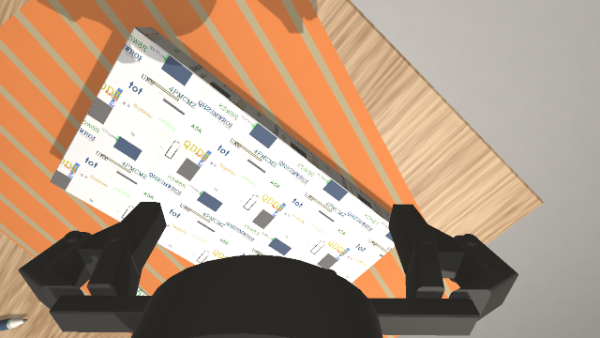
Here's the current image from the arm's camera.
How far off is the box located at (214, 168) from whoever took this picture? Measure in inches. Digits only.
8.8
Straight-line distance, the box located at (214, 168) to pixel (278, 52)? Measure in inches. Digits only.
3.8
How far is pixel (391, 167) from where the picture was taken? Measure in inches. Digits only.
10.0
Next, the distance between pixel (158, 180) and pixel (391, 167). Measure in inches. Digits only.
7.2
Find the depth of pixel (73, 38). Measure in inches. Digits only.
8.3
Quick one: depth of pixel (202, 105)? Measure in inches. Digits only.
8.0
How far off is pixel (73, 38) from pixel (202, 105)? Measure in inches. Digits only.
4.1
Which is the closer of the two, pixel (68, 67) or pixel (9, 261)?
pixel (68, 67)
